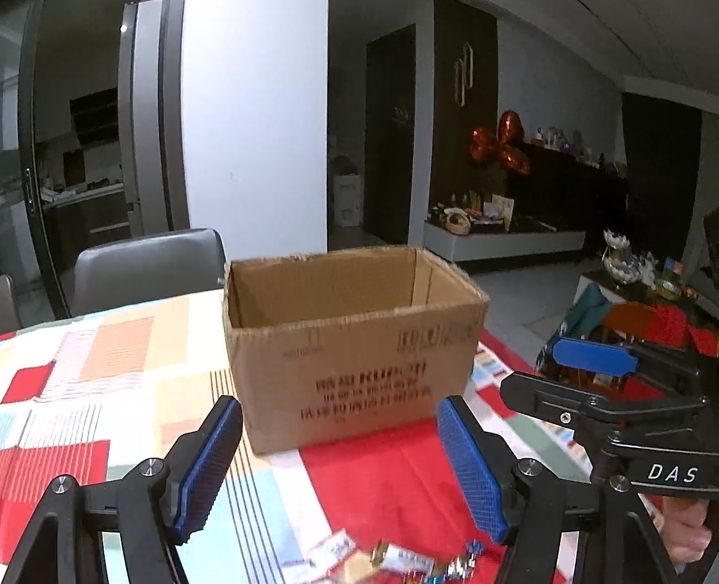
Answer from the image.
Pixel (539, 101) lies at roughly 256.8 centimeters from the camera.
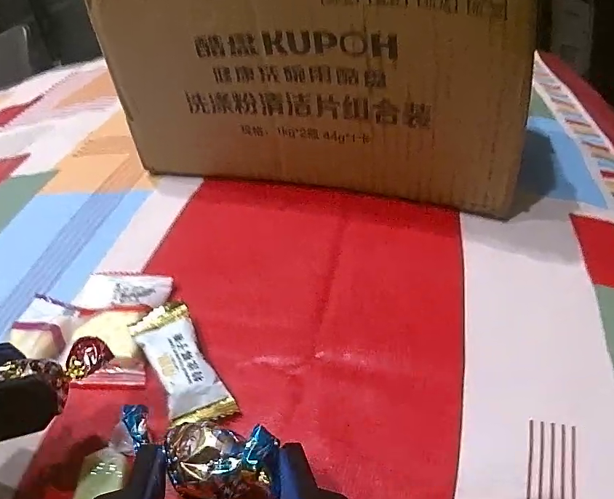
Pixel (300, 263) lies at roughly 21.6 centimeters from the camera.
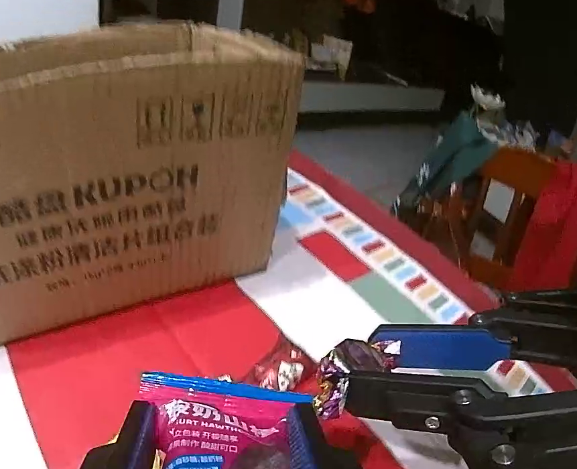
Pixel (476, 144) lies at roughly 52.2 centimeters from the camera.
